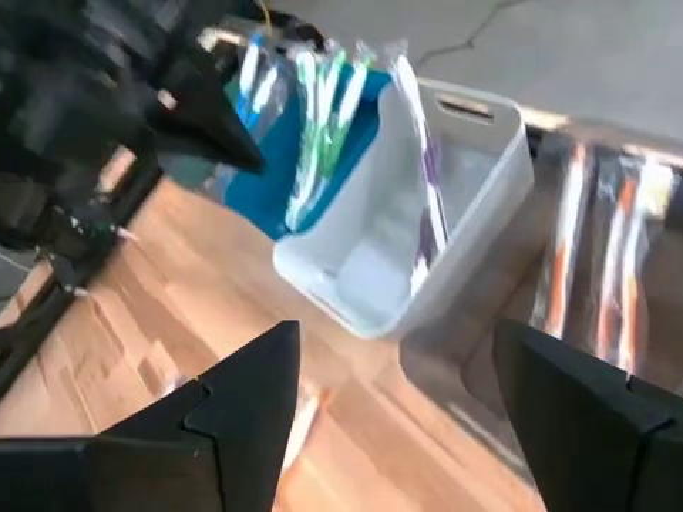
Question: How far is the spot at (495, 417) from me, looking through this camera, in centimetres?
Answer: 31.4 centimetres from the camera.

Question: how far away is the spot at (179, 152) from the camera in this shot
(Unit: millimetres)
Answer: Approximately 304 millimetres.

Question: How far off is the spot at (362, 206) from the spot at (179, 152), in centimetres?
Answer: Straight line: 17.7 centimetres.

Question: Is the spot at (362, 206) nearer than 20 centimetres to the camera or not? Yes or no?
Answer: No

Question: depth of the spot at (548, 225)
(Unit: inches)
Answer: Looks like 13.7 inches.

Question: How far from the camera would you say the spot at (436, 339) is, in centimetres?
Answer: It's roughly 36.2 centimetres from the lens.

